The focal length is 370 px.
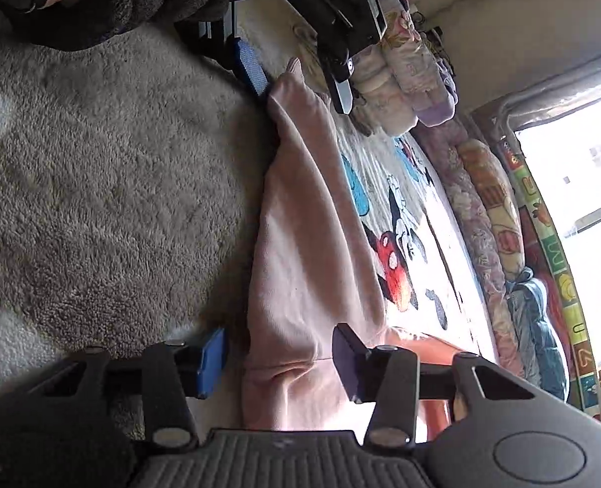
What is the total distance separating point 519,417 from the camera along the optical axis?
0.188 ft

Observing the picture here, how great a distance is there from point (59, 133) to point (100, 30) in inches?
1.73

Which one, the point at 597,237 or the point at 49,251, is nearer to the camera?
the point at 49,251

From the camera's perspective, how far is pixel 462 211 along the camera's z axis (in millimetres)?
1257

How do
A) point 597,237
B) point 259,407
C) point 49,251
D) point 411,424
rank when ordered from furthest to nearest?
point 597,237 → point 259,407 → point 49,251 → point 411,424

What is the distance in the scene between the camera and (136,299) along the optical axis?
0.12 meters

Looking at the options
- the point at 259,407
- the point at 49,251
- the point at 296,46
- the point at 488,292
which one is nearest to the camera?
the point at 49,251

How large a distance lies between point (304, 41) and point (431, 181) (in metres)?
0.71

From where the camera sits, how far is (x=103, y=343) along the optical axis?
104 mm

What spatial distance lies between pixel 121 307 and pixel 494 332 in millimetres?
1268

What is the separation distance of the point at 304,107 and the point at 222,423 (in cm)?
22.5

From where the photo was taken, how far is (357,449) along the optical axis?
2.19 inches

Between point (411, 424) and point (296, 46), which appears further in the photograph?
point (296, 46)

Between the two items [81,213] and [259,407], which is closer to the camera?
[81,213]

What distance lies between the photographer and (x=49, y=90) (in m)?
0.12

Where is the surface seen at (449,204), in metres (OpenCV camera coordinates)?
(0.519, -0.136, 1.219)

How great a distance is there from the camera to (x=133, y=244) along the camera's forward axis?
0.13 meters

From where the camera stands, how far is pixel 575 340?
1.31 m

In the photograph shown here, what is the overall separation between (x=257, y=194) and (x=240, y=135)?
42 mm

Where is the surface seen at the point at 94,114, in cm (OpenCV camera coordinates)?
(-8.6, -5.5, 13.2)

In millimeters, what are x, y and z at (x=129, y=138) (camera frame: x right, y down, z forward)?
(-74, -46, 144)

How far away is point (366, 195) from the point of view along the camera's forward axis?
1.294 feet

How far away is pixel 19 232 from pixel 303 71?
1.221ft
